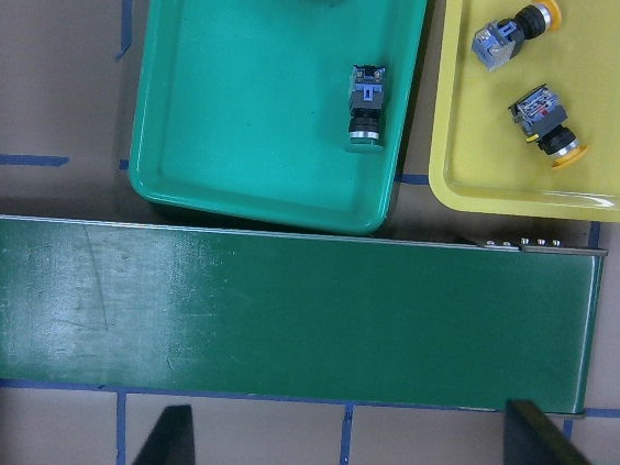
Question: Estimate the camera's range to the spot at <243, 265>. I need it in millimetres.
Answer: 460 millimetres

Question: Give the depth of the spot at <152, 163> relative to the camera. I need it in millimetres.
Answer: 502 millimetres

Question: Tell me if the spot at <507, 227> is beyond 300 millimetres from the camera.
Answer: yes

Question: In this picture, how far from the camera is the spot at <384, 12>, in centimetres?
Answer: 49.1 centimetres

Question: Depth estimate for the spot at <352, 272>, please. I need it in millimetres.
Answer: 459 millimetres

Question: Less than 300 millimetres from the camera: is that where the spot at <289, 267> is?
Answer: no

